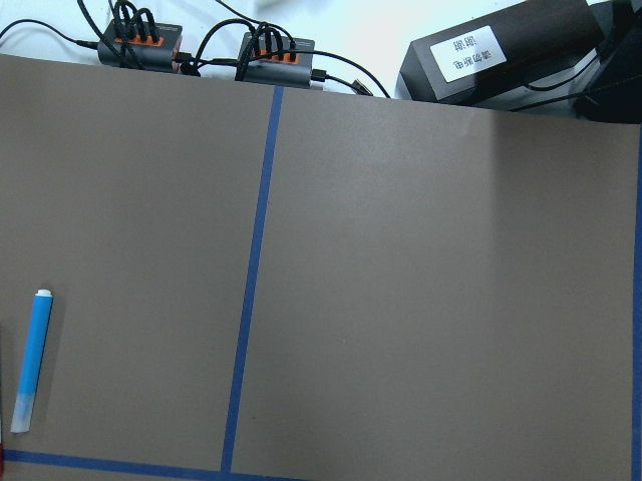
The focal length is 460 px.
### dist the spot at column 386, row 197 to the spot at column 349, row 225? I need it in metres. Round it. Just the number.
0.05

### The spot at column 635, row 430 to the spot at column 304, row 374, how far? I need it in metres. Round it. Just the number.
0.34

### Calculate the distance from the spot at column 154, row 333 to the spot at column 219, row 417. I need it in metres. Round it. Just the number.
0.10

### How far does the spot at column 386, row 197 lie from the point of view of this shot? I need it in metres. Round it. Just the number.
0.49

